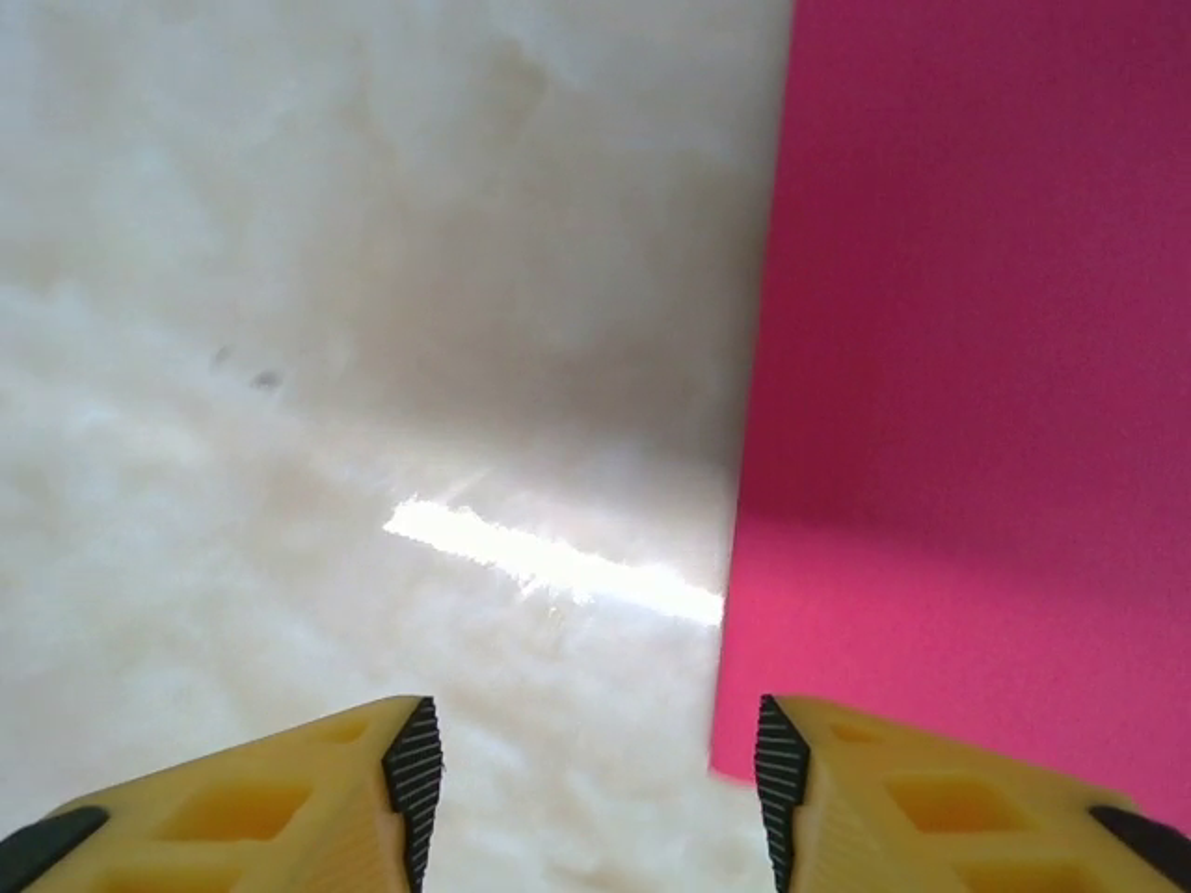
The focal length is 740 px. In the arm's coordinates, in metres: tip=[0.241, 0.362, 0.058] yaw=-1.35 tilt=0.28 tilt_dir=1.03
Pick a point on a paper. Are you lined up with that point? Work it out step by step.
Paper: at (968, 373)
Going straight down, the gripper lands at: (650, 577)
Error right in the image ~ 0.052 m
Error up in the image ~ 0.040 m
Image right, in the arm's axes = (cos(yaw), sin(yaw)) = (cos(-1.35), sin(-1.35)) = (0.219, -0.976)
Image up, in the arm's axes = (-sin(yaw), cos(yaw)) = (0.976, 0.219)
Move = error right * image right + error up * image up = 0.052 * (0.219, -0.976) + 0.040 * (0.976, 0.219) = (0.050, -0.042) m
Target = tip + move = (0.241, 0.362) + (0.050, -0.042) = (0.291, 0.320) m
Distance to move = sqrt(0.050**2 + (-0.042)**2) = 0.065 m
Lined up (within 0.02 m)? 0.065 >= 0.02, so no
